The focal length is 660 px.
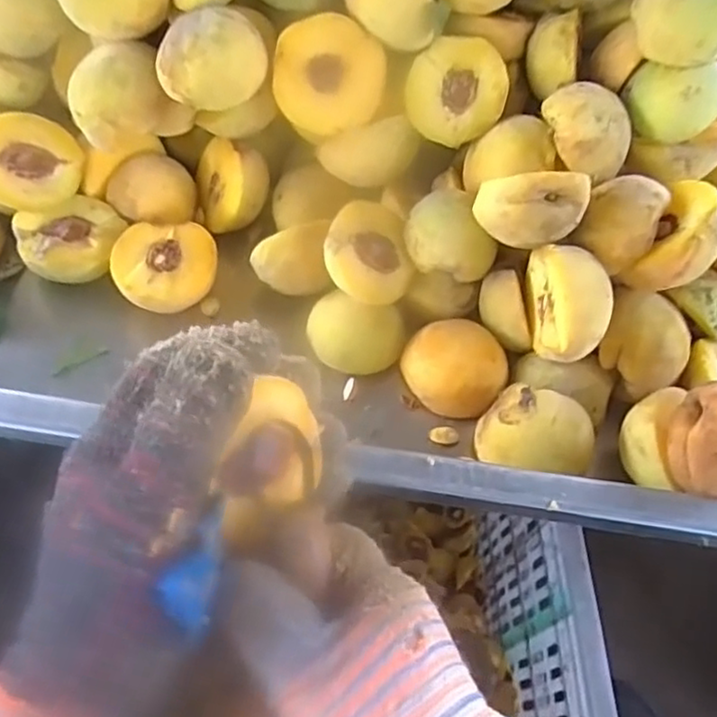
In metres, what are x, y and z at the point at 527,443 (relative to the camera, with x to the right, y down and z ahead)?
(0.097, 0.049, 0.378)

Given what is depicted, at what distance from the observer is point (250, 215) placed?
1.553 ft

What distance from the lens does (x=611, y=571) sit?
814 mm

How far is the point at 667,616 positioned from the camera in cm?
78.3

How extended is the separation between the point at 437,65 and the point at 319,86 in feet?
0.257

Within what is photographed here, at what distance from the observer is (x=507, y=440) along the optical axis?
0.384 meters

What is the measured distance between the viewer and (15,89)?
1.491ft

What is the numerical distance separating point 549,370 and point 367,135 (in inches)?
7.68

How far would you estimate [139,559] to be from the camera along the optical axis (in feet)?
0.643

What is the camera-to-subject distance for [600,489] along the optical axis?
1.117 feet

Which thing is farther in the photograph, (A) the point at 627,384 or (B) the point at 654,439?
(A) the point at 627,384

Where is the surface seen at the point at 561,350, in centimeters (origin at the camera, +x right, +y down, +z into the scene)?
(11.7, -0.4, 37.8)

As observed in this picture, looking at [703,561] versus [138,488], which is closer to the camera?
[138,488]

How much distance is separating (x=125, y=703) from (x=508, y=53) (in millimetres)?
425

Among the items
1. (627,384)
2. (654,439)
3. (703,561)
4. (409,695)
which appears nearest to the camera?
(409,695)

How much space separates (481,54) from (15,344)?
35.9 centimetres

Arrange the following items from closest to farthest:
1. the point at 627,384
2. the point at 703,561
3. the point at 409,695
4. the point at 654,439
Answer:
the point at 409,695 → the point at 654,439 → the point at 627,384 → the point at 703,561

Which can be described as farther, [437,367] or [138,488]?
[437,367]

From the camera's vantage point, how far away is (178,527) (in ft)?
0.659

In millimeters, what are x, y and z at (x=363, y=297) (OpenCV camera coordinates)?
(3, -39, 418)

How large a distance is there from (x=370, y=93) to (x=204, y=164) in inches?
5.47

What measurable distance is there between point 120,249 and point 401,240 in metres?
0.186

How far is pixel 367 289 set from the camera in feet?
1.364
